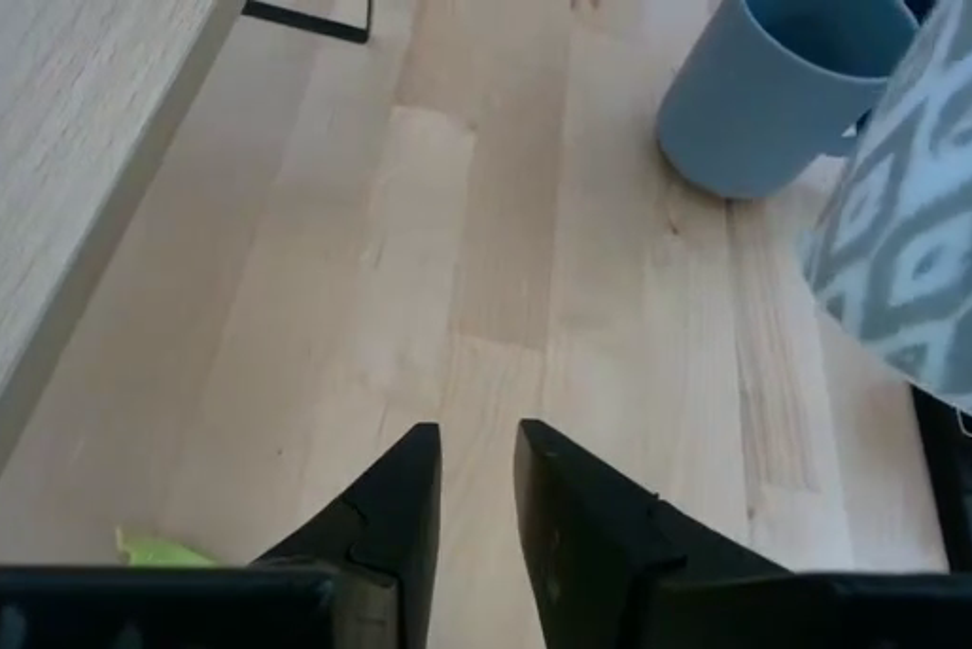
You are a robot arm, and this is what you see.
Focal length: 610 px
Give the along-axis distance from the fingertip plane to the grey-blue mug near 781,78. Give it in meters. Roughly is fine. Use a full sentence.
Along the gripper's pointing direction, the grey-blue mug near 781,78 lies ahead of the fingertips by 0.19 m.
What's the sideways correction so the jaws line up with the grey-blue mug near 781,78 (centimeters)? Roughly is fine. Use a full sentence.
To line the gripper up with the grey-blue mug near 781,78, it needs to move 14 cm right.
